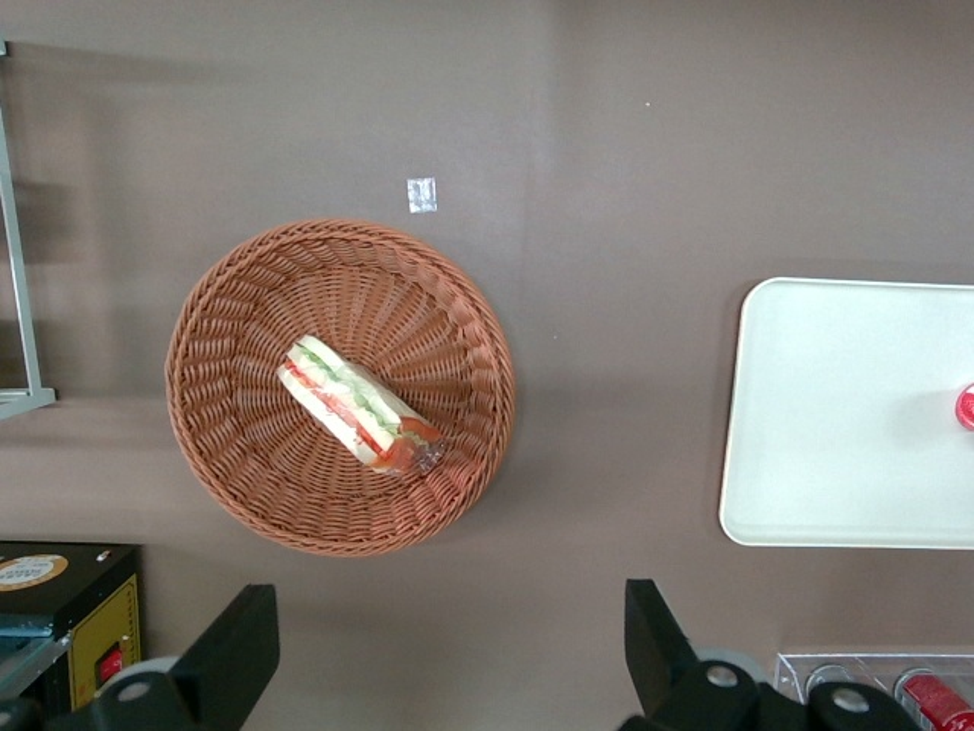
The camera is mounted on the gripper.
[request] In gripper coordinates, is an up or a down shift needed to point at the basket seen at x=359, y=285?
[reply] Shift up.
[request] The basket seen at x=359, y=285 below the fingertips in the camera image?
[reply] No.
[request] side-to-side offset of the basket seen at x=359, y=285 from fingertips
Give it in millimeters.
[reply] Looks like 103 mm left.
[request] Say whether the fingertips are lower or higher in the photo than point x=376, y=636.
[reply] In the photo, the fingertips appear higher than point x=376, y=636.
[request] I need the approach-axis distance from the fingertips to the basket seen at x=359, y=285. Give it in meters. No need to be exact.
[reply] Roughly 0.38 m.
